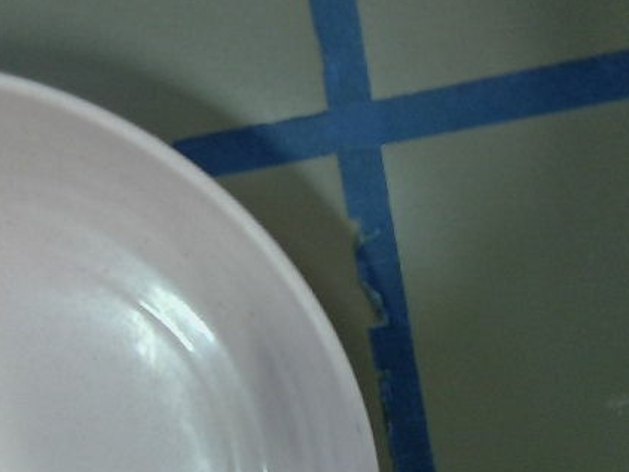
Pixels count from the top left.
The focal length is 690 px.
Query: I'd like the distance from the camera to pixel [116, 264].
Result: 0.162 m.
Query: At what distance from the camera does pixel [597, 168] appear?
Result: About 0.151 m from the camera.
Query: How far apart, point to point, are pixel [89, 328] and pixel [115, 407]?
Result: Straight line: 0.021 m.
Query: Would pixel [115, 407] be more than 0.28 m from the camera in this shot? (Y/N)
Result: N
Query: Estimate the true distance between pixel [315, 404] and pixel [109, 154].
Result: It comes to 0.072 m.
